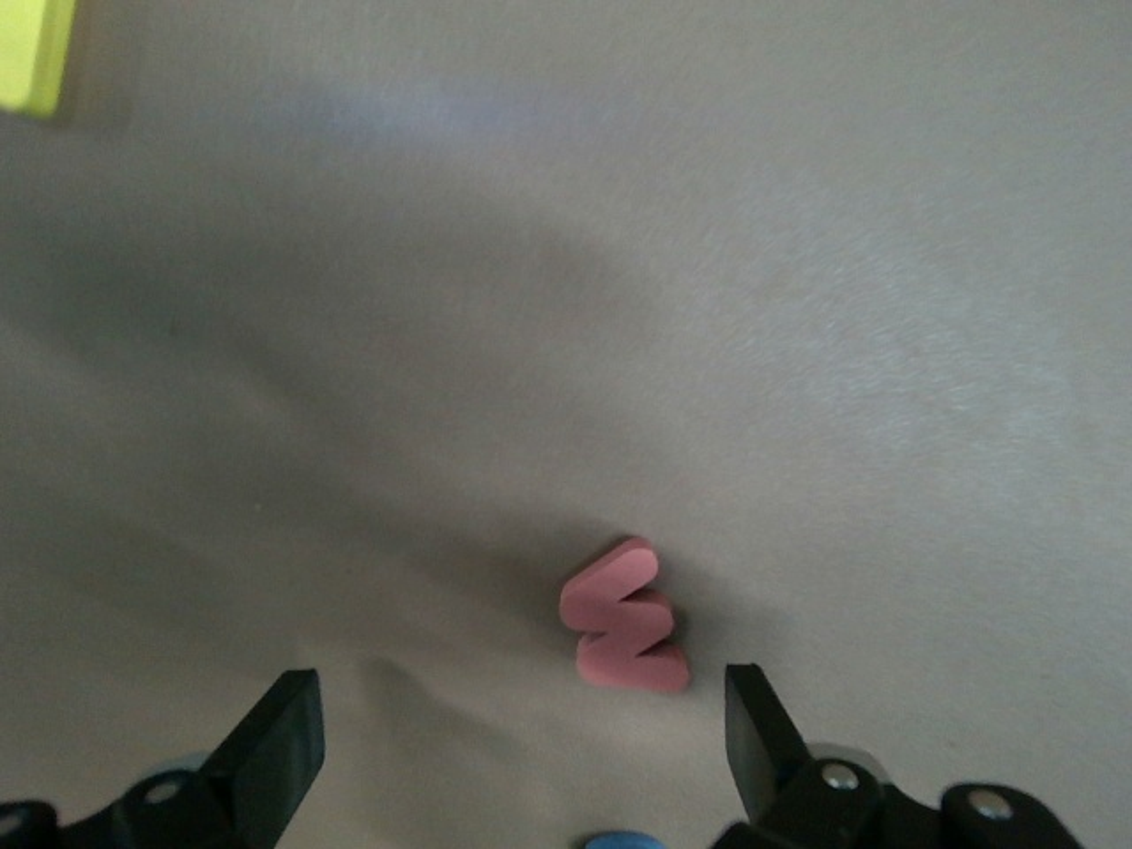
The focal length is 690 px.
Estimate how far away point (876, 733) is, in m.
0.17
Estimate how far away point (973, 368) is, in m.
0.15
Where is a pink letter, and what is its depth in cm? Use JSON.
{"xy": [627, 618], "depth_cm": 15.3}
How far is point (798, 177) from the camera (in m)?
0.14
